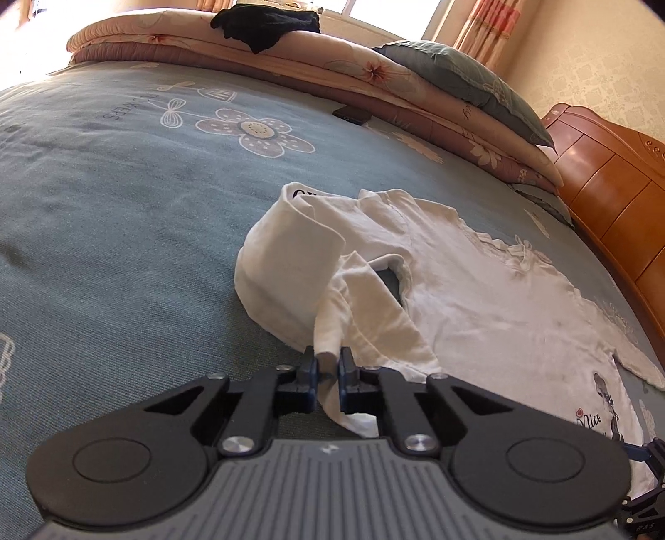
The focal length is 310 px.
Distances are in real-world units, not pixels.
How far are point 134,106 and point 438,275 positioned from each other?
488 mm

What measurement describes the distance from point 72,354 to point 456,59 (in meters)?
1.031

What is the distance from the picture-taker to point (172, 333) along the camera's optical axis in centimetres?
15.9

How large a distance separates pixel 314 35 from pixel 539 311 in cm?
88.9

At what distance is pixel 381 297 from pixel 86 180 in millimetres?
281

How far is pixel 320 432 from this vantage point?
0.492ft

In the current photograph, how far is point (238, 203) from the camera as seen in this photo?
10.52 inches

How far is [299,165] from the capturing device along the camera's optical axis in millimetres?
372

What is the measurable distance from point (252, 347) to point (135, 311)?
0.245 feet

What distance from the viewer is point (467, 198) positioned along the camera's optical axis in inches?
22.41

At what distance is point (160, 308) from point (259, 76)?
0.831 meters

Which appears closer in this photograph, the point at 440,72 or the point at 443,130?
the point at 440,72

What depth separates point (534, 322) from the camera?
323 millimetres

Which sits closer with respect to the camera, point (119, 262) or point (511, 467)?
point (511, 467)

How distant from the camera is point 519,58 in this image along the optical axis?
66.62 inches

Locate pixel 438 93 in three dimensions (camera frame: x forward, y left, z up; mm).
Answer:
(797, -340, 582)

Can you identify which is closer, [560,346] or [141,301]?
[141,301]

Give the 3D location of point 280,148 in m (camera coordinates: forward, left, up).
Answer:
(0.396, 0.067, 0.180)

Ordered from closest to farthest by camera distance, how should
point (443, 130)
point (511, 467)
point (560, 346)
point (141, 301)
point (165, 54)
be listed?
point (511, 467) < point (141, 301) < point (560, 346) < point (165, 54) < point (443, 130)

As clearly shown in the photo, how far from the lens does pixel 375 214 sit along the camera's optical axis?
31.8cm

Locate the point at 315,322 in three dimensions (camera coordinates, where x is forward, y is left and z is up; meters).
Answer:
(0.160, 0.007, -0.022)

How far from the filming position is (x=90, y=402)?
111mm

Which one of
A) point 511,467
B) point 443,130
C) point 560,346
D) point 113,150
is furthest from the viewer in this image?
point 443,130
